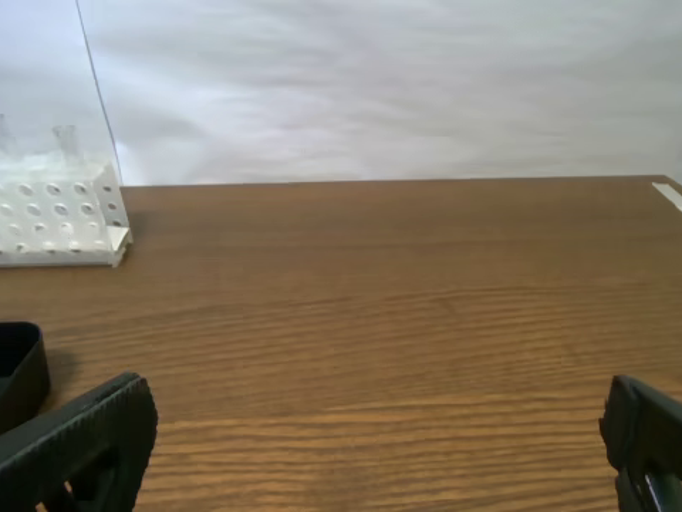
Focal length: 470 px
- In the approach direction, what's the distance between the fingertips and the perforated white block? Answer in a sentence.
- The perforated white block is 27.0 centimeters ahead.
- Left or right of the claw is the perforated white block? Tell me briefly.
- Looks like left.
